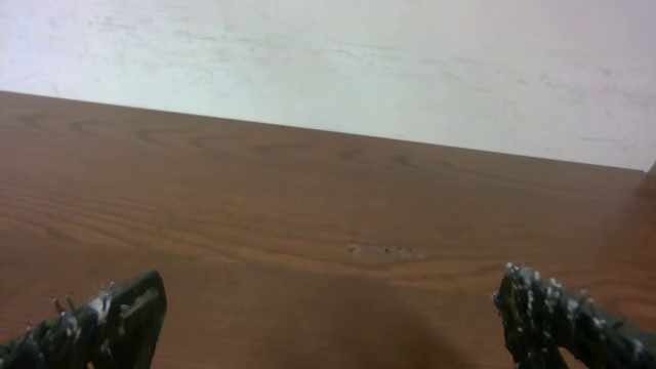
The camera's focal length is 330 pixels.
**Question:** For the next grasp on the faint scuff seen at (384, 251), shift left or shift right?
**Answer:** Right for the faint scuff seen at (384, 251).

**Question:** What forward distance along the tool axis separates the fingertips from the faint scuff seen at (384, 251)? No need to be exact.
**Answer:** Something like 22 centimetres.

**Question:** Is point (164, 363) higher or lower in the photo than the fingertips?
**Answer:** Point (164, 363) is lower in the photo.

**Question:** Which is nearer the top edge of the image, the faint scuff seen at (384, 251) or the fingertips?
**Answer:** The faint scuff seen at (384, 251) is nearer the top of the image than the fingertips.

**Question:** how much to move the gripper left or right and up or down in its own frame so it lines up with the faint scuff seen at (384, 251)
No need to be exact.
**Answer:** It's 6 centimetres to the right and 14 centimetres down in the gripper's frame.

